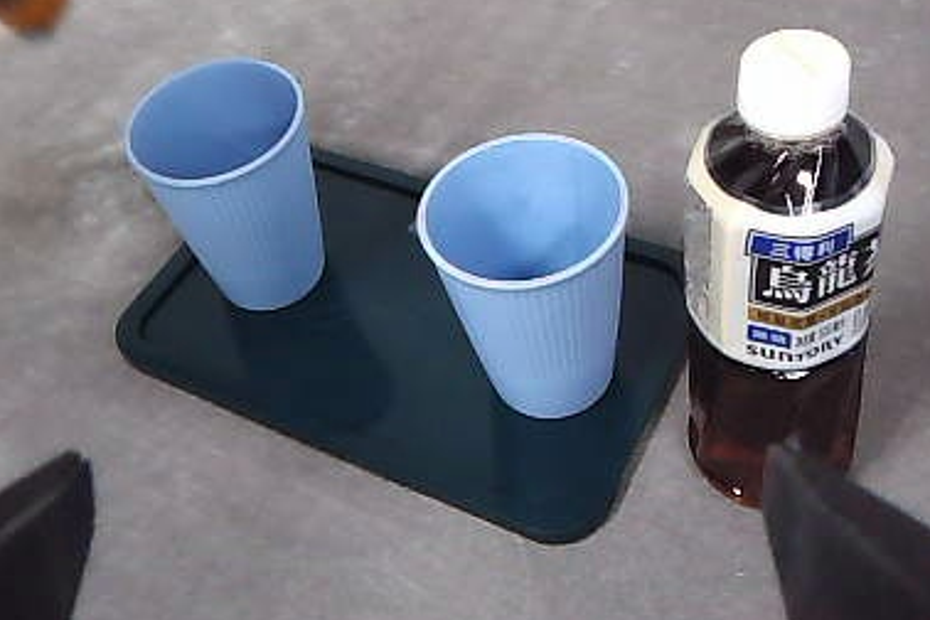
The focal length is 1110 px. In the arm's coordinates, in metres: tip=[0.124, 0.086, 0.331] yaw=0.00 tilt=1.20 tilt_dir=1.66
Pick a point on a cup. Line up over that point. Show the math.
Cup: at (520, 227)
Going straight down, the gripper lands: below the image
Offset right in the image ≈ -0.010 m
Offset up in the image ≈ 0.282 m
Image right, in the arm's axes = (cos(yaw), sin(yaw)) = (cos(0.00), sin(0.00)) = (1.000, 0.000)
Image up, in the arm's axes = (-sin(yaw), cos(yaw)) = (0.000, 1.000)
Move = offset right * image right + offset up * image up = -0.010 * (1.000, 0.000) + 0.282 * (0.000, 1.000) = (-0.010, 0.282) m
Target = tip + move = (0.124, 0.086) + (-0.010, 0.282) = (0.114, 0.368) m
Length of the move = sqrt((-0.010)^2 + 0.282^2) = 0.282 m
Lined up to begin with (within 0.02 m)? 0.282 >= 0.02, so no
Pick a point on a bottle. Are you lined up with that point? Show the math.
Bottle: at (788, 173)
Going straight down, the gripper lands: below the image
Offset right in the image ≈ 0.080 m
Offset up in the image ≈ 0.182 m
Image right, in the arm's axes = (cos(yaw), sin(yaw)) = (cos(0.00), sin(0.00)) = (1.000, 0.000)
Image up, in the arm's axes = (-sin(yaw), cos(yaw)) = (0.000, 1.000)
Move = offset right * image right + offset up * image up = 0.080 * (1.000, 0.000) + 0.182 * (0.000, 1.000) = (0.080, 0.182) m
Target = tip + move = (0.124, 0.086) + (0.080, 0.182) = (0.204, 0.268) m
Length of the move = sqrt(0.080^2 + 0.182^2) = 0.199 m
Lined up (within 0.02 m)? 0.199 >= 0.02, so no
